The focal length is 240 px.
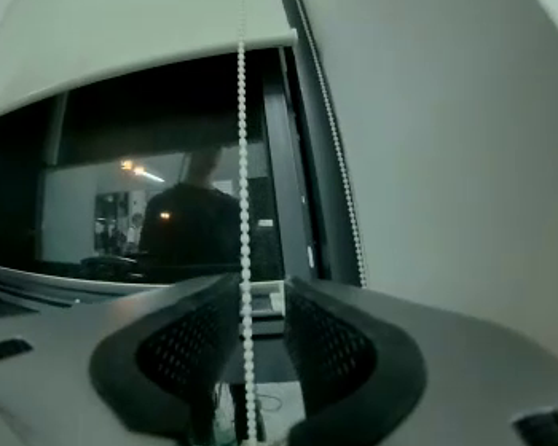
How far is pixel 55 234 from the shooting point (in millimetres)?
332

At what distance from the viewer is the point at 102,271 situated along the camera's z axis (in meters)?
0.332

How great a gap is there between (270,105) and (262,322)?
279 mm

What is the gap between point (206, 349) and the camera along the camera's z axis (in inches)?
3.46

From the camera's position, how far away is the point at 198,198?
0.338m

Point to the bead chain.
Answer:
(243, 158)

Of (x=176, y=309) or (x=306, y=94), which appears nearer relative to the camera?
(x=176, y=309)

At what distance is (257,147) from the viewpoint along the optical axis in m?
0.322

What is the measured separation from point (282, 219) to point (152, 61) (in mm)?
294

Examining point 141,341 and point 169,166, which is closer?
point 141,341

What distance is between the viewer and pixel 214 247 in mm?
336

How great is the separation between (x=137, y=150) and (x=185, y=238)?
165mm

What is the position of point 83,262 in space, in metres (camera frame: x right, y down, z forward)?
(-0.310, 0.083, 0.332)

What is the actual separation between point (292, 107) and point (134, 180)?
270 mm

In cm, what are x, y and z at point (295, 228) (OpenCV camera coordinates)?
(2.0, 0.7, 30.0)

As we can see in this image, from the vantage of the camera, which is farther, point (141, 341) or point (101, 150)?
point (101, 150)

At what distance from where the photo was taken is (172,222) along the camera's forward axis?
0.336 m

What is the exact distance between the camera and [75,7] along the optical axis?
257 millimetres
